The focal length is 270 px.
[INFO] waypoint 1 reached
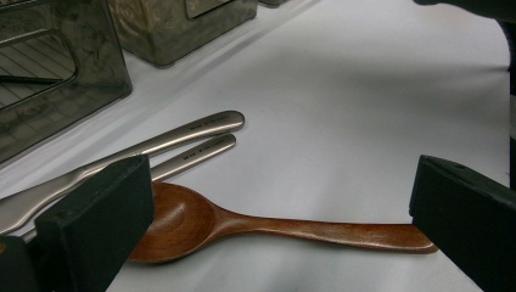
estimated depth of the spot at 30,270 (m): 0.047
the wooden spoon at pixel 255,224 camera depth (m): 0.135
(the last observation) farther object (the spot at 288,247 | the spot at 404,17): spot at 404,17
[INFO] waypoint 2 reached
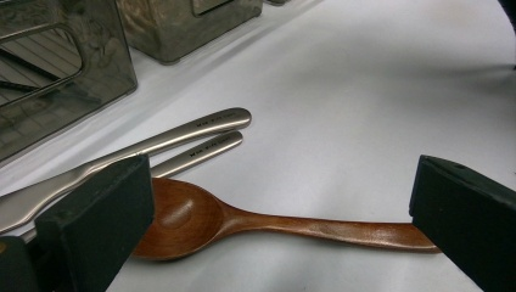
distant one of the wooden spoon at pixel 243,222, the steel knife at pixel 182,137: steel knife
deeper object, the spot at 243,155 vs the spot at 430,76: spot at 430,76
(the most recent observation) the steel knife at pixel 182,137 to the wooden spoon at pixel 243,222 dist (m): 0.072
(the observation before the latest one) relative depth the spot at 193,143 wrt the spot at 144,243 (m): 0.056
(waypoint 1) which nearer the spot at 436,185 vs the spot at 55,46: spot at 436,185
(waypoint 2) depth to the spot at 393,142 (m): 0.194
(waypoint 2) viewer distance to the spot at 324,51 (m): 0.273
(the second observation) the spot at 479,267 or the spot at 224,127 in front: spot at 479,267
